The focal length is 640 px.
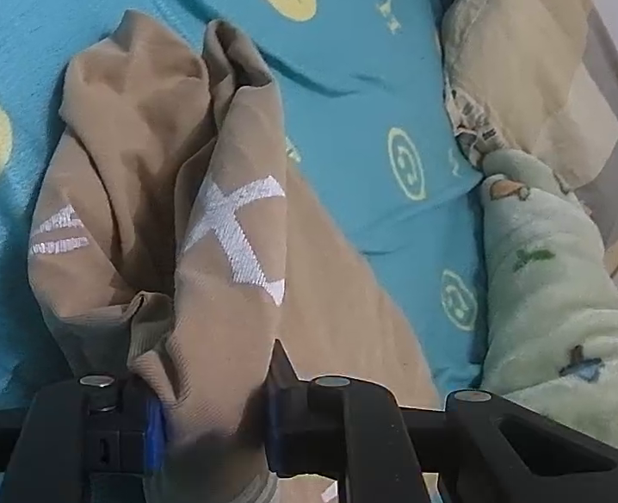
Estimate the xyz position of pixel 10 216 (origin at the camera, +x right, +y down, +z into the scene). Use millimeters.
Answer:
(-93, -10, 187)

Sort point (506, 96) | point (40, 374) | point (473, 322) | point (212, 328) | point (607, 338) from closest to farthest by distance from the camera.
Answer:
point (212, 328), point (40, 374), point (607, 338), point (473, 322), point (506, 96)

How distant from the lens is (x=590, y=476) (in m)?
0.074

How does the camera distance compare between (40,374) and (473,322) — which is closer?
(40,374)

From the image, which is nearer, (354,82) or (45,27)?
(45,27)

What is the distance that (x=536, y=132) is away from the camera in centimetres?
88.6

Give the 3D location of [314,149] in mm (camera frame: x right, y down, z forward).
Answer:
(4, -64, 405)

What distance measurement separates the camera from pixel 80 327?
0.495 ft

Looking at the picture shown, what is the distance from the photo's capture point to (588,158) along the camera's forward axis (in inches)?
38.20

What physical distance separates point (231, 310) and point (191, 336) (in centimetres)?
1.1

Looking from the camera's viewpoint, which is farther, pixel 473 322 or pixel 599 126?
pixel 599 126

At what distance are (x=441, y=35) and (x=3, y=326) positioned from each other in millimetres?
783

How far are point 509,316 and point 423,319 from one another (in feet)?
0.532

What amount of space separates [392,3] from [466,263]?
0.302m

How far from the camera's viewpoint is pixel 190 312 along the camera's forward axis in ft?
0.437

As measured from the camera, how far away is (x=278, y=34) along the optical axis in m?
0.408

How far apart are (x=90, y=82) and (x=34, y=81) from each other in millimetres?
27

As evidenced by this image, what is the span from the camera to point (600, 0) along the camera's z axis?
1.042 metres

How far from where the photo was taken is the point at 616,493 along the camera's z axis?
0.070 metres

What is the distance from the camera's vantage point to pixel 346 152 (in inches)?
17.55

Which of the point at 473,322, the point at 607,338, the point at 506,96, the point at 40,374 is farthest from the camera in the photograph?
the point at 506,96

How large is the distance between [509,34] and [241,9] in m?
0.555

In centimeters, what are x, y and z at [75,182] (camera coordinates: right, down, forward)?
(-6.7, -2.0, 17.6)
